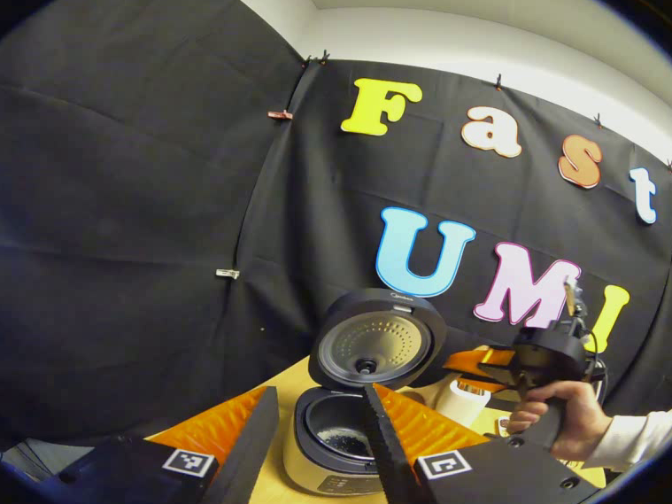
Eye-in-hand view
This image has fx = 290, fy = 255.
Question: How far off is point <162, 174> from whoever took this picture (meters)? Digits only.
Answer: 0.705

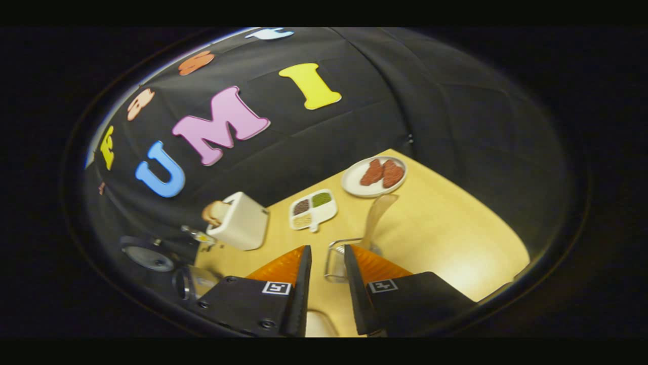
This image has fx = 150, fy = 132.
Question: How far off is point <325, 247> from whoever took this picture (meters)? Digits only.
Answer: 0.328

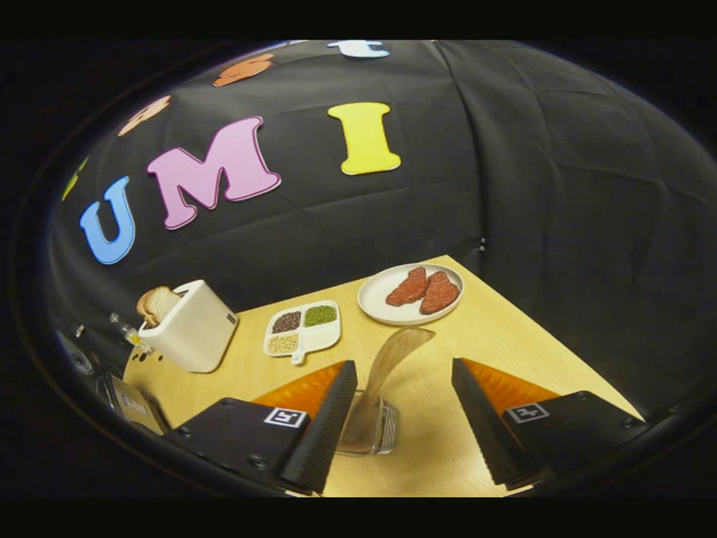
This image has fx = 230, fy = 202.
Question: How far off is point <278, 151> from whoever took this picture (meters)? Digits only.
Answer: 0.425

